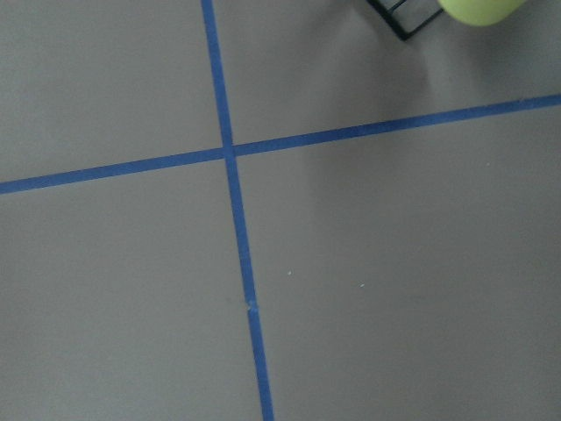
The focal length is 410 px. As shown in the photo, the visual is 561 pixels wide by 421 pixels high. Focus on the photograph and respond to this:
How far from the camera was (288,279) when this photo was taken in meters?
0.362

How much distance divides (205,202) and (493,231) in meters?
0.262

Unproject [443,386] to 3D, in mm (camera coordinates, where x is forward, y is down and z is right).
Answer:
(366, 156, 146)

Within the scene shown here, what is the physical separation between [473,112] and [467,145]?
0.030 metres

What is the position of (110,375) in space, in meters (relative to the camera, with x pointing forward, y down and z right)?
(0.354, 0.142, -0.148)

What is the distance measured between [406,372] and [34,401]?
32.7 centimetres

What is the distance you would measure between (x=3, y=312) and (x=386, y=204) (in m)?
0.349

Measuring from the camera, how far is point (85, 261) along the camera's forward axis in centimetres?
35.6

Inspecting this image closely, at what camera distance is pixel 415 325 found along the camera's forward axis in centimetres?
36.6

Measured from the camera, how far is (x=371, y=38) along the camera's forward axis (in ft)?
1.210

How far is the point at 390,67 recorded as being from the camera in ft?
1.212

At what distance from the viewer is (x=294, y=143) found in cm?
36.4

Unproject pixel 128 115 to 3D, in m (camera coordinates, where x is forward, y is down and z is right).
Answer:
(0.360, -0.086, -0.135)

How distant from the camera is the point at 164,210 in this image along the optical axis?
0.359 meters

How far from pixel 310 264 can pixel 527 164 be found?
219mm

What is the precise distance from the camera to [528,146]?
14.70 inches

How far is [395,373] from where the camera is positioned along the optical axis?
14.34 inches

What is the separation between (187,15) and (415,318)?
13.35 inches
